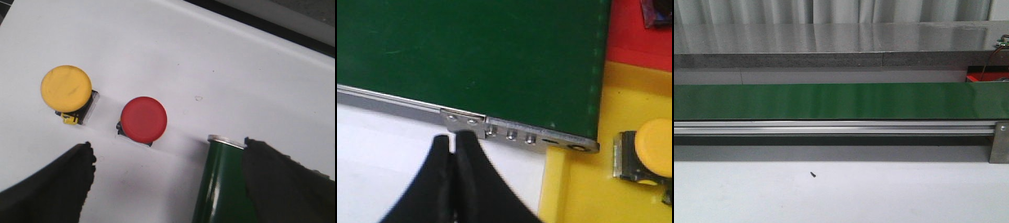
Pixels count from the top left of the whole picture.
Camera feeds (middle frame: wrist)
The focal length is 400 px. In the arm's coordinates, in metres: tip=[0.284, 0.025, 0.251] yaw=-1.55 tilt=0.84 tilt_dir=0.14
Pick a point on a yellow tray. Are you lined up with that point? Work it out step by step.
Yellow tray: at (633, 105)
Spot straight below the gripper: (493, 216)
Offset right in the image ~ 0.123 m
Offset up in the image ~ 0.090 m
Image right, in the arm's axes = (cos(yaw), sin(yaw)) = (cos(-1.55), sin(-1.55)) = (0.021, -1.000)
Image up, in the arm's axes = (-sin(yaw), cos(yaw)) = (1.000, 0.021)
Move = offset right * image right + offset up * image up = 0.123 * (0.021, -1.000) + 0.090 * (1.000, 0.021) = (0.093, -0.121) m
Target = tip + move = (0.284, 0.025) + (0.093, -0.121) = (0.377, -0.096) m
Length of the move = sqrt(0.093**2 + (-0.121)**2) = 0.153 m
Lined up (within 0.02 m)? 0.153 >= 0.02, so no
